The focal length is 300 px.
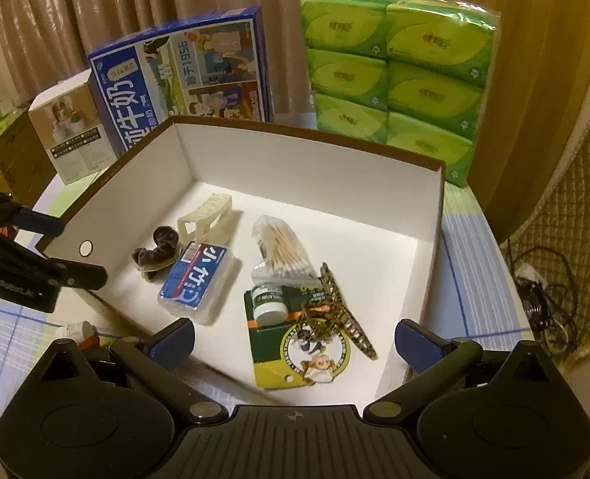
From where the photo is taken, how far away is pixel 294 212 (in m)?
0.393

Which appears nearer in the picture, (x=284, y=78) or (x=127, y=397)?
(x=127, y=397)

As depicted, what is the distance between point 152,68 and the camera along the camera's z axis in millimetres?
382

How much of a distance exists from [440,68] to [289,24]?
3.451 ft

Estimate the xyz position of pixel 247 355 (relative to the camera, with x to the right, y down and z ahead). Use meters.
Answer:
(-0.046, 0.111, 0.279)

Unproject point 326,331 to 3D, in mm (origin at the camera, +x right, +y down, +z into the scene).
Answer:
(30, 89, 286)

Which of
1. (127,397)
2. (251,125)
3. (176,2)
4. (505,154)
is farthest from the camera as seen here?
(176,2)

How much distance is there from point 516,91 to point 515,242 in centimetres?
44.4

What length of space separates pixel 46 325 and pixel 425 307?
0.435 m

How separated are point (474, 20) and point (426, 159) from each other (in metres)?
0.183

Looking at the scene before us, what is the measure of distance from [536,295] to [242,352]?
2.089 ft

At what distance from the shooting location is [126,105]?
424 millimetres

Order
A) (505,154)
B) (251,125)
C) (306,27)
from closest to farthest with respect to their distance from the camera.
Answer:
(251,125) < (306,27) < (505,154)

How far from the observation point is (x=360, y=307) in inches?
11.99

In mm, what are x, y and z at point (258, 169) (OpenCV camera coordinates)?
(-46, -88, 379)

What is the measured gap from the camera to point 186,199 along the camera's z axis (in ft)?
1.395

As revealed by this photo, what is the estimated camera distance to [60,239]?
0.254 m

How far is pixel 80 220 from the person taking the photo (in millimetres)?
276

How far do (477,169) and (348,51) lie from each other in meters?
0.497

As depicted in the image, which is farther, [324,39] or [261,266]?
[324,39]

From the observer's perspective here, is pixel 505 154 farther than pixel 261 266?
Yes

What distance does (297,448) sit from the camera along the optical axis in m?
0.046

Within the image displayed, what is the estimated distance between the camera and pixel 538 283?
1.753ft
